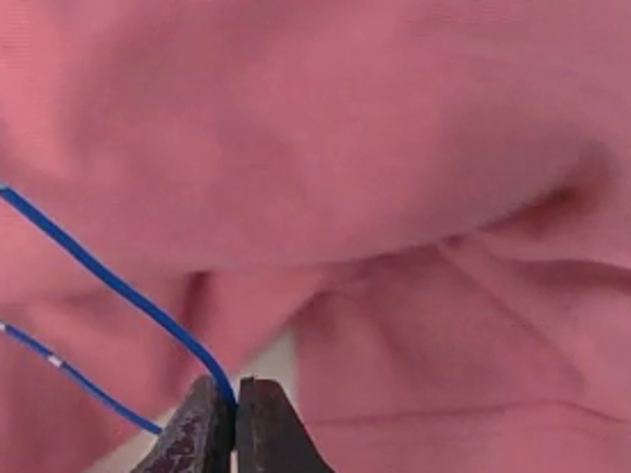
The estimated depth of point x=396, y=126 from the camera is seven inches.
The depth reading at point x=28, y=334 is seven inches.
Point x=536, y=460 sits eight inches from the camera.
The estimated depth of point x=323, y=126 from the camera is seven inches.
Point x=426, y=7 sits six inches from the camera.
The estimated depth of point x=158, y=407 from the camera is eight inches.
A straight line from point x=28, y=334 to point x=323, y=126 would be three inches long.
